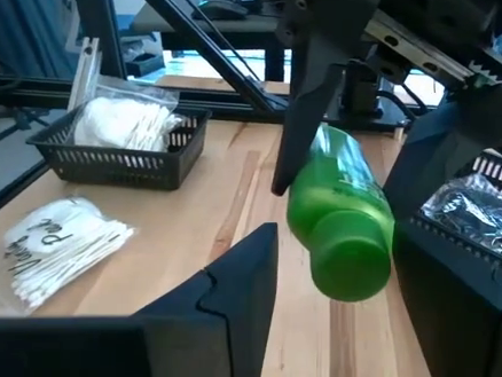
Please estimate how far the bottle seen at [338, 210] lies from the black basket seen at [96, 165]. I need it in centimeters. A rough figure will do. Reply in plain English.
Measured point to point, the bottle seen at [338, 210] and the black basket seen at [96, 165] are 34 cm apart.
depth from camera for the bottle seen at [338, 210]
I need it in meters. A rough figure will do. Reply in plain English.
The camera is separated from the bottle seen at [338, 210] by 0.11 m.
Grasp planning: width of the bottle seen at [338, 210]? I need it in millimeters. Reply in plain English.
To fit around the bottle seen at [338, 210], the fingers should spread 31 mm.
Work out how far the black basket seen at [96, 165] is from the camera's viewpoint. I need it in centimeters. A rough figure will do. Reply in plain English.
The camera is separated from the black basket seen at [96, 165] by 37 cm.
